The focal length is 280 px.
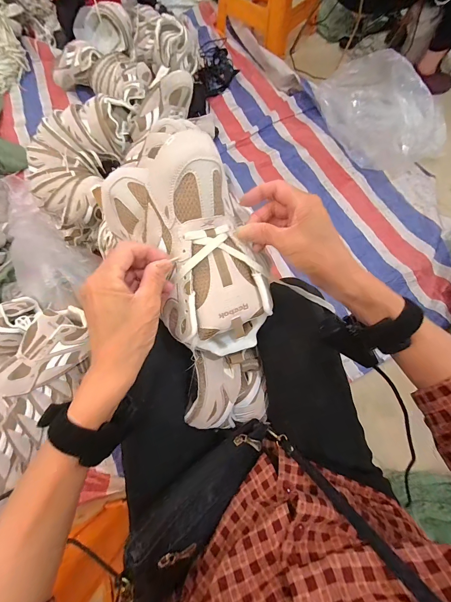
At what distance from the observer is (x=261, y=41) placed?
1.24 meters

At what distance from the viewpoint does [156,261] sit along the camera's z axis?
0.896ft

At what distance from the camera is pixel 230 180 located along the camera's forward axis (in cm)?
100.4

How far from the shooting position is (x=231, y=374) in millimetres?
372

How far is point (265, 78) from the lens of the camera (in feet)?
3.99

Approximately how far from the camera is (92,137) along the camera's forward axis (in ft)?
2.34

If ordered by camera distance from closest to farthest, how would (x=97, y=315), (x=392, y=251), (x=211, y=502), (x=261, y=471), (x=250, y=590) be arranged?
(x=97, y=315), (x=250, y=590), (x=211, y=502), (x=261, y=471), (x=392, y=251)

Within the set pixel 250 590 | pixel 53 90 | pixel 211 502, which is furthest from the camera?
pixel 53 90

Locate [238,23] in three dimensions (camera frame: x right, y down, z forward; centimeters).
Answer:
(5.9, -123.2, 124.4)

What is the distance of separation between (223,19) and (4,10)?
2.907 ft

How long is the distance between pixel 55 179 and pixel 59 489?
71.1 centimetres

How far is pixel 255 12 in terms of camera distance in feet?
3.85

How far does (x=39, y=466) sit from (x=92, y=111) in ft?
2.58

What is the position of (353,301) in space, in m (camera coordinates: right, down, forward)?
(0.124, 0.000, 0.273)

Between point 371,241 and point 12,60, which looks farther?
point 12,60

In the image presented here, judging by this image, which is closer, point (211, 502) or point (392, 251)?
point (211, 502)

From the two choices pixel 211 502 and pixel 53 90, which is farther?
pixel 53 90

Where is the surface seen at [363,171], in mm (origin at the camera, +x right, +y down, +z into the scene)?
(521, -487, 1056)

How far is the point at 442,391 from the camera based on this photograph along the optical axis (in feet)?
0.88

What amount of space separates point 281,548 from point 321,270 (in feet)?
0.90

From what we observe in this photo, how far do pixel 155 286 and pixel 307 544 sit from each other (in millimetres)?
299

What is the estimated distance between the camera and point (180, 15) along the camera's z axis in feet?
4.03

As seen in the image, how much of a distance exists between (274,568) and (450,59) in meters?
1.81
